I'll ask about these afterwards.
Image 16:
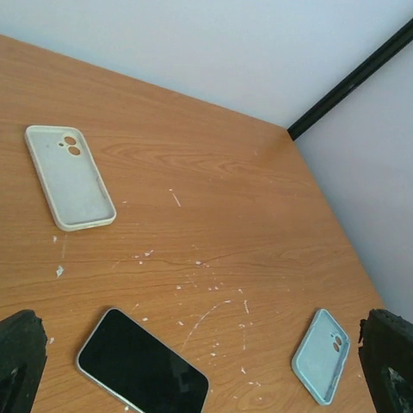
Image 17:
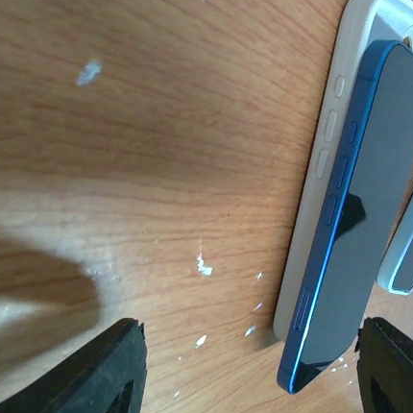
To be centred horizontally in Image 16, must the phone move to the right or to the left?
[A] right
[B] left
[A]
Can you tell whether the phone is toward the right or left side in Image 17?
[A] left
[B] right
[B]
